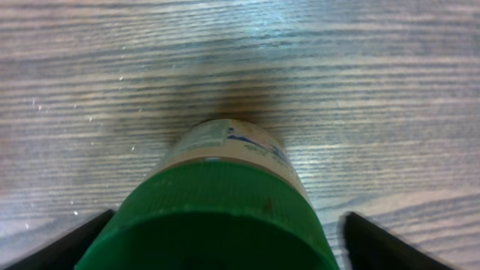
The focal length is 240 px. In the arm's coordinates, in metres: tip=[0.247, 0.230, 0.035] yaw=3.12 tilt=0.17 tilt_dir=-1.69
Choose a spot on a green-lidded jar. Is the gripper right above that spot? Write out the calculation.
Green-lidded jar: pixel (217, 214)
Spot straight below the gripper: (236, 177)
Offset right in the picture: about -0.005 m
Offset up in the picture: about 0.028 m, ignoring height (the point only appears below the landing spot because of the viewpoint)
Picture right, in the arm's axes = (cos(yaw), sin(yaw)) = (cos(3.12), sin(3.12)) = (-1.000, 0.022)
Picture up, in the arm's axes = (-sin(yaw), cos(yaw)) = (-0.022, -1.000)
Move = offset right * picture right + offset up * picture up = -0.005 * (-1.000, 0.022) + 0.028 * (-0.022, -1.000) = (0.004, -0.028) m
Goal = tip + move = (0.247, 0.230) + (0.004, -0.028) = (0.251, 0.202) m
Distance to move = sqrt(0.004^2 + (-0.028)^2) = 0.028 m
Lined up (within 0.02 m)? 0.028 >= 0.02, so no
